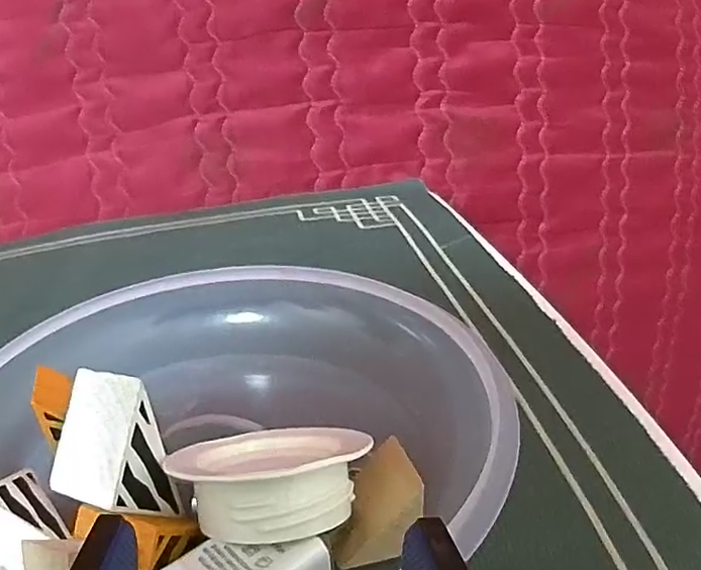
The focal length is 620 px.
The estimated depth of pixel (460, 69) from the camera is 53.5 centimetres.
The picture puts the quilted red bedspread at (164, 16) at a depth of 47.3 centimetres.
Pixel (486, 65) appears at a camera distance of 53.8 centimetres.
